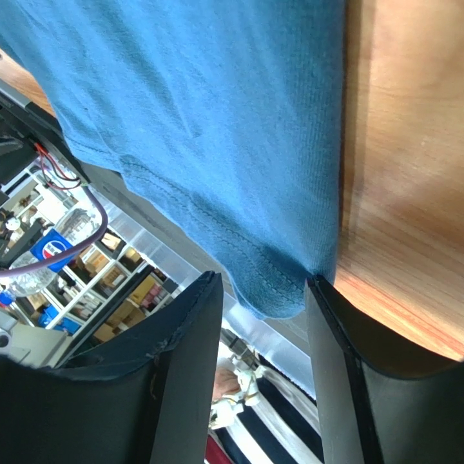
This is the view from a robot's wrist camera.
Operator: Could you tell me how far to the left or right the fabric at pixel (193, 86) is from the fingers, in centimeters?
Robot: left 1.9
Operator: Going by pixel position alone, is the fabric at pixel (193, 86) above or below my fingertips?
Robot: above
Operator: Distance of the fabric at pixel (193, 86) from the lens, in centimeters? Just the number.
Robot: 11.4
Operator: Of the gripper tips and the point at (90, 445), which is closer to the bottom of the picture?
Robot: the point at (90, 445)
